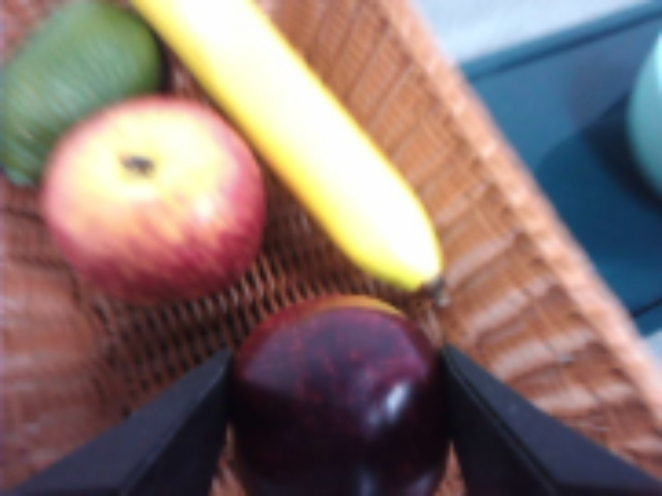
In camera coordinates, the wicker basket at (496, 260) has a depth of 0.170 m.
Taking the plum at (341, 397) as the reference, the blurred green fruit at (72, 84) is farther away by 0.075 m.
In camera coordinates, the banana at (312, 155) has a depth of 0.178 m.
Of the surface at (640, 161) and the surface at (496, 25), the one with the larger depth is the surface at (496, 25).
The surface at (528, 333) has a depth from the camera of 0.165 m.
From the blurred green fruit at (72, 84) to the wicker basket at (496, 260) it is 0.166 m.
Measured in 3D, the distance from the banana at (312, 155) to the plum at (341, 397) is 0.105 m.
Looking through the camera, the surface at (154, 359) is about 0.187 m away.
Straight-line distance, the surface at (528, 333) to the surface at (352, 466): 0.096 m.
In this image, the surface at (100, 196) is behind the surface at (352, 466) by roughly 0.044 m.
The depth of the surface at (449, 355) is 0.114 m.
